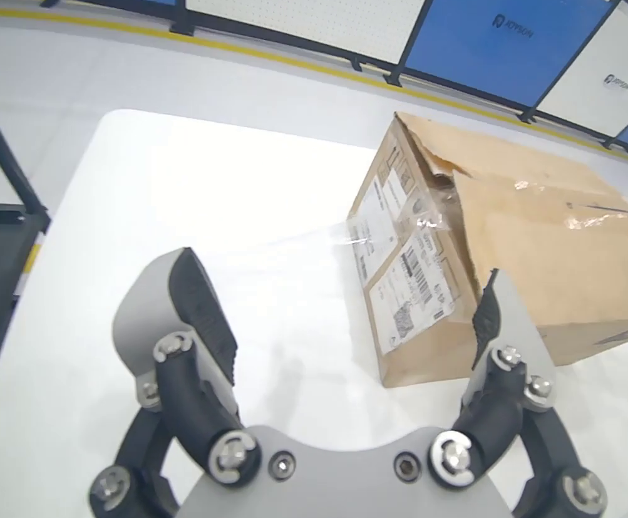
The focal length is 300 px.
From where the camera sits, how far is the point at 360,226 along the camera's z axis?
1.232ft

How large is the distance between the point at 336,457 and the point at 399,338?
0.23 meters

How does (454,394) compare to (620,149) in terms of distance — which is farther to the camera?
(620,149)

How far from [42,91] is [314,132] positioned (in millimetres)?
1190

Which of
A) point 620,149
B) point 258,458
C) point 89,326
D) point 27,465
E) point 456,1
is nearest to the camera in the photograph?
point 258,458

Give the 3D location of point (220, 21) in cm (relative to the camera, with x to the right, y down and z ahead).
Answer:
(-59.1, -148.5, 185.9)

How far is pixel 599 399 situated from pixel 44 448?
1.992ft

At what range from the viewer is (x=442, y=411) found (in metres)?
0.30

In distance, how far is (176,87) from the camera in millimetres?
1515

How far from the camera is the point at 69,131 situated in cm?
117.7

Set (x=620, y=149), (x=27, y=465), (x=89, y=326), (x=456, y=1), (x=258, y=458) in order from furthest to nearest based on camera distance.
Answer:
1. (x=620, y=149)
2. (x=456, y=1)
3. (x=89, y=326)
4. (x=27, y=465)
5. (x=258, y=458)

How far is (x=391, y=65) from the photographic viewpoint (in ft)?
7.05

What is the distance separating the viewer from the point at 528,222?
0.24 metres

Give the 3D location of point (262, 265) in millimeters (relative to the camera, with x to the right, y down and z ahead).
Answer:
(-59, 7, 354)

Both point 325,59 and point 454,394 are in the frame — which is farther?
point 325,59

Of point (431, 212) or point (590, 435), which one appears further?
point (590, 435)

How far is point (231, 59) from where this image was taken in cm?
181.3

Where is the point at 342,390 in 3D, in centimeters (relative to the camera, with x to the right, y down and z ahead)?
(2.9, 13.1, 29.6)

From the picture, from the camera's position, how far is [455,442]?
0.196 feet

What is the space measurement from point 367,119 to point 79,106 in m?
1.47

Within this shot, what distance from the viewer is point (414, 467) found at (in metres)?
0.06

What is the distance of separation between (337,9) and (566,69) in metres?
2.02

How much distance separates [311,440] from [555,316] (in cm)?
22.3
